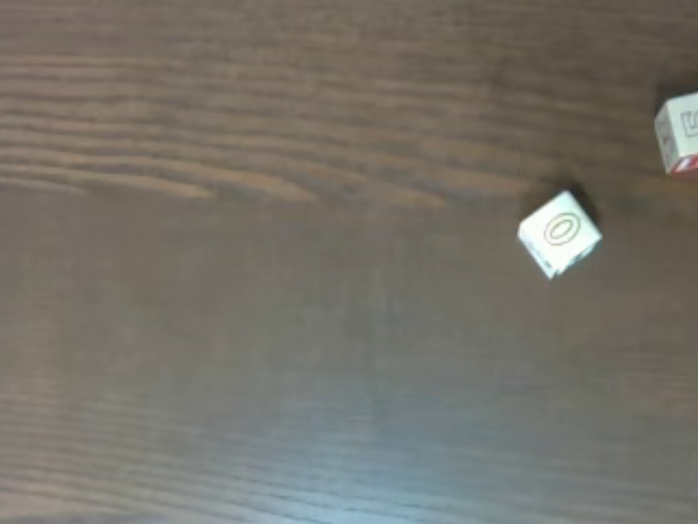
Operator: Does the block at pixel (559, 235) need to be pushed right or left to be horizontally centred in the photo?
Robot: left
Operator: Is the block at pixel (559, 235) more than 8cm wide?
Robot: No
